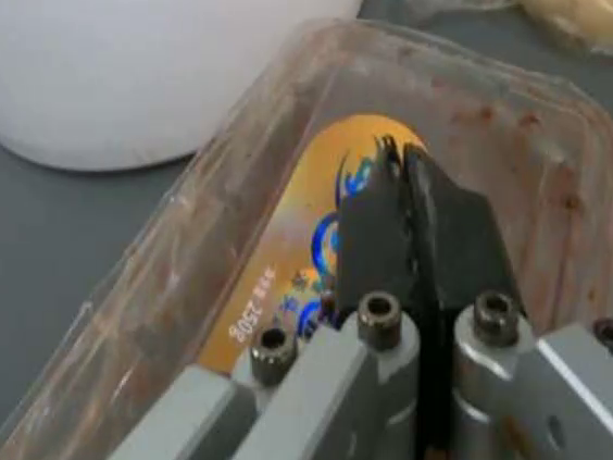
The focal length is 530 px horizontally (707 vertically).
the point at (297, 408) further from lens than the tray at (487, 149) No.
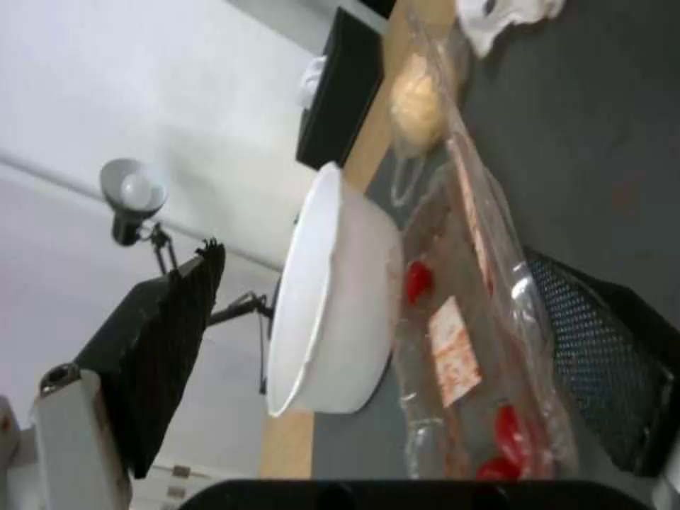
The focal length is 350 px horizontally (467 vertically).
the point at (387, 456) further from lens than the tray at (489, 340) Yes.
